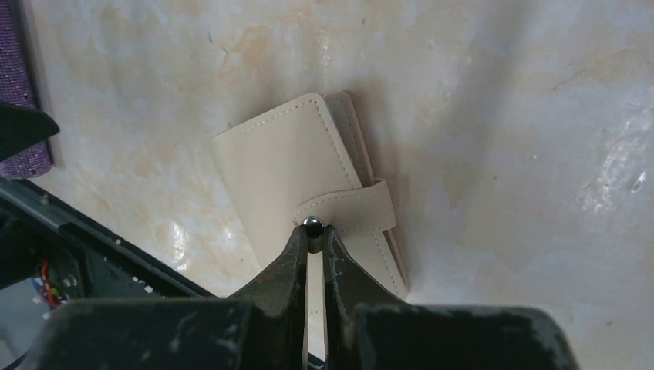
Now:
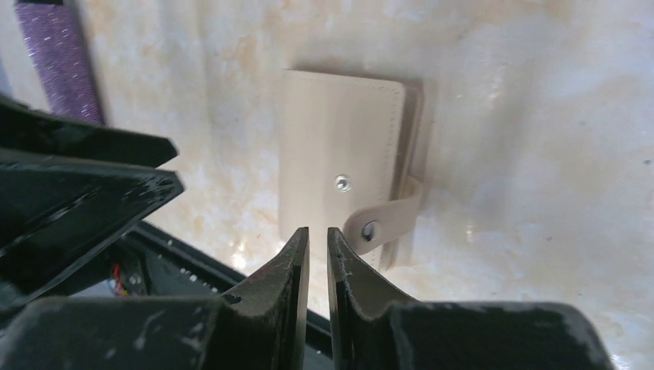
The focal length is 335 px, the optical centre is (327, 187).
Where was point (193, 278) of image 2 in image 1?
[149, 290]
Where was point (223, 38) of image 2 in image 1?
[224, 23]
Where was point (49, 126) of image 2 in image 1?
moved
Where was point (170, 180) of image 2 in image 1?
moved
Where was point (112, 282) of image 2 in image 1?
[39, 281]
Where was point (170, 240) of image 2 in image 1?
[118, 240]
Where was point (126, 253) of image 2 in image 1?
[59, 250]
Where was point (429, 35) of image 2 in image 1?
[513, 81]
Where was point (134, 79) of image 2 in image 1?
[86, 46]
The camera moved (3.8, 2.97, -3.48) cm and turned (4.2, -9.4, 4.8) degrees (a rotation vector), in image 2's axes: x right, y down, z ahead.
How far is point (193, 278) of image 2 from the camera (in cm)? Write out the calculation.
Match in image 1: (149, 290)
Lens distortion: small
Without the rotation = (149, 290) rotated by (-4.2, 9.4, -4.8) degrees = (220, 321)
Shift in y = 321 - 278 = 43 px
Pixels from centre = 321 - 187 = 134 px
Depth = (focal length × move down - pixels from centre × move ahead) / shift = (335 × 2.97 - 134 × (-3.48)) / 43 = (994.95 - (-466.32)) / 43 = 1461.27 / 43 = 34.0 cm
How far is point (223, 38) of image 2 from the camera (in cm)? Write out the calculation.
Match in image 1: (224, 23)
Lens distortion: small
Without the rotation = (224, 23) rotated by (-4.2, 9.4, -4.8) degrees = (273, 64)
Shift in x = 273 - 223 = 50 px
Pixels from centre = 273 - 327 = -54 px
Depth = (focal length × move right - pixels from centre × move ahead) / shift = (335 × 3.8 - (-54) × (-3.48)) / 50 = (1273 - 187.92) / 50 = 1085.08 / 50 = 21.7 cm
